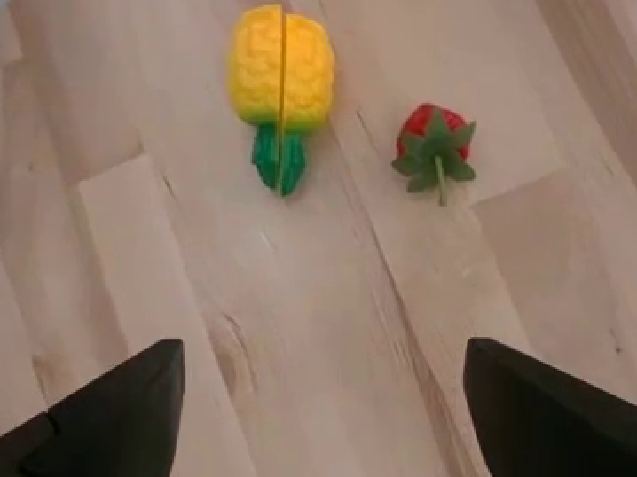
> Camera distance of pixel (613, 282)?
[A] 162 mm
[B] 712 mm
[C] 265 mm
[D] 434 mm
C
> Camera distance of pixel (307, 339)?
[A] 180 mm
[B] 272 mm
B
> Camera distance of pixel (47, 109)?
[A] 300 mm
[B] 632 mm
A
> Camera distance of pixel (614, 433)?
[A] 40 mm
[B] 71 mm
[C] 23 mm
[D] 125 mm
B
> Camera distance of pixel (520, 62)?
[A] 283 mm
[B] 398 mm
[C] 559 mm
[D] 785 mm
A
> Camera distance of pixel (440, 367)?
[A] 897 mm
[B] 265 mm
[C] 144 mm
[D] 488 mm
B
